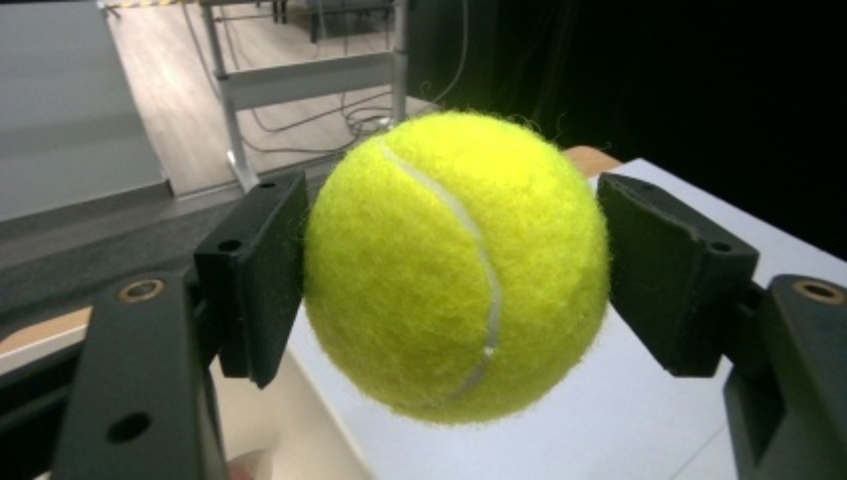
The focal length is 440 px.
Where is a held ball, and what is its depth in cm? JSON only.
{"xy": [456, 265], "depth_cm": 8.0}
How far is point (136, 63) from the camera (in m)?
2.762
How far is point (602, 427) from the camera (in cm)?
32.6
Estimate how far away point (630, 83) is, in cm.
140.0
